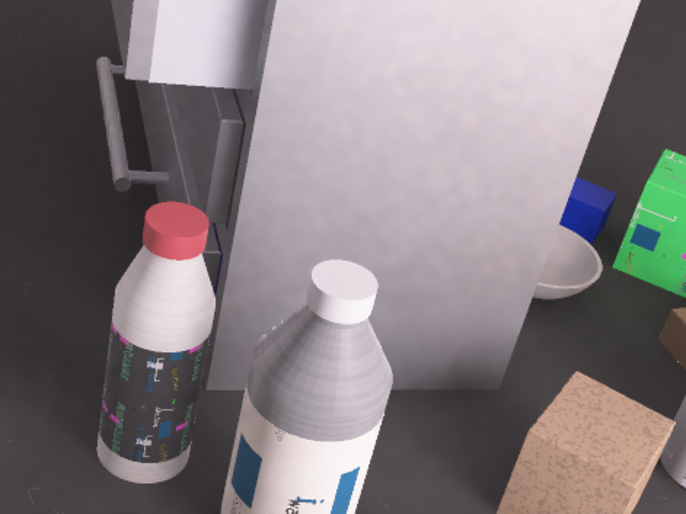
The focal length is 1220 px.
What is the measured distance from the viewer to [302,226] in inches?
25.80

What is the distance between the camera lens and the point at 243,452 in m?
0.574

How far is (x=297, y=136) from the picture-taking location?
2.037ft

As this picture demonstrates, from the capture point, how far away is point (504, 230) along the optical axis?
27.12 inches

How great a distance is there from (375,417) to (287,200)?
14.2 centimetres

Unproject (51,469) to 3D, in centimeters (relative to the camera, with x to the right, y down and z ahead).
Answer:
(-15.2, 11.1, 63.5)

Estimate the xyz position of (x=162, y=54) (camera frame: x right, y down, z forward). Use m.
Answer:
(-0.089, -0.100, 0.606)

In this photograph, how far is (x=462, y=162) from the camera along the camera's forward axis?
2.145 ft

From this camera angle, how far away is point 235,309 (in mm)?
679

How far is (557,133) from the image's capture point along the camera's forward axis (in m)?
0.657

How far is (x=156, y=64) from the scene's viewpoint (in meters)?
0.608
